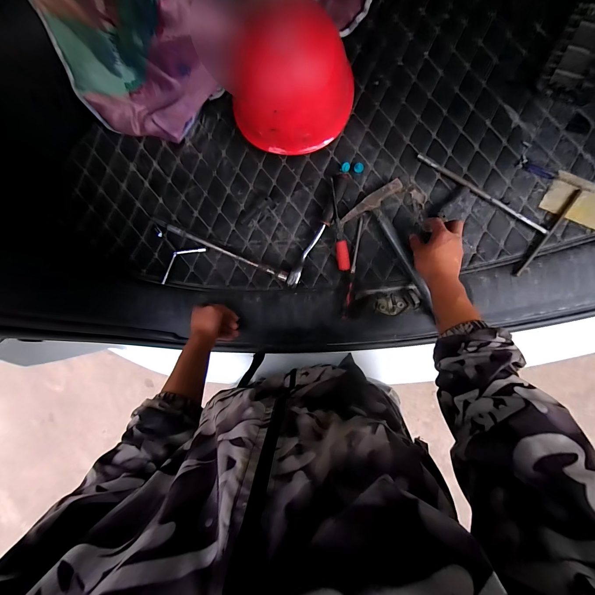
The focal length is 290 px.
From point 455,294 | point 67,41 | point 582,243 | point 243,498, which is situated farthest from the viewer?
point 582,243

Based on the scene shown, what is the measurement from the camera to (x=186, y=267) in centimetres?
61.1

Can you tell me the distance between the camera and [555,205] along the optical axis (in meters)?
0.539

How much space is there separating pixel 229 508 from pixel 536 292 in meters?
0.614

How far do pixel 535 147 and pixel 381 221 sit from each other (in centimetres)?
30.9

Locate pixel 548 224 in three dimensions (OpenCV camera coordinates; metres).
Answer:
(0.468, -0.136, 0.542)

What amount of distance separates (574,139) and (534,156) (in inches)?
3.04

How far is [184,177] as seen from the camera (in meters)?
0.605

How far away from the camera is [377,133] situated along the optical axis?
1.879 feet

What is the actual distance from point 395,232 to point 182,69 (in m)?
0.495

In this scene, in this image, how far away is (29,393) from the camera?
1.509 m

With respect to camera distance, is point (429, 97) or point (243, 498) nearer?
point (243, 498)

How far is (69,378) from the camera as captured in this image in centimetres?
141.6

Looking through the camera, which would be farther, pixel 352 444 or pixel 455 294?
pixel 455 294

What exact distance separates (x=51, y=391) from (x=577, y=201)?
2.110m

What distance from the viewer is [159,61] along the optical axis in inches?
20.59

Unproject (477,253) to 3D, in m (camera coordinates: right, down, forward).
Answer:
(0.345, -0.084, 0.556)

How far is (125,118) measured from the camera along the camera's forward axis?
55.1 centimetres

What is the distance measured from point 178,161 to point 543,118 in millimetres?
707

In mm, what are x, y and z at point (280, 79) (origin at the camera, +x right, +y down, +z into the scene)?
(-27, -335, 445)

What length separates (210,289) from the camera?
61.7 cm

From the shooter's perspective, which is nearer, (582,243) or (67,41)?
(67,41)

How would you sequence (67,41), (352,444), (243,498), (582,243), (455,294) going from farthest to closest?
(582,243)
(67,41)
(455,294)
(352,444)
(243,498)
